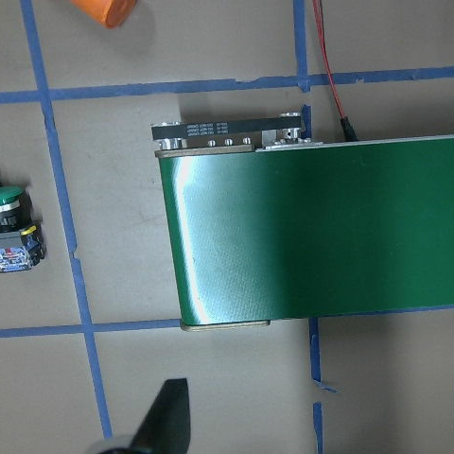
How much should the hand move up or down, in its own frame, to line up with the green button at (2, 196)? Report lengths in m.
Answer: up: 0.060m
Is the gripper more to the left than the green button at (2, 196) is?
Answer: no
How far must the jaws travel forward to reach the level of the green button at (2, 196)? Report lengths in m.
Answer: approx. 0.241m
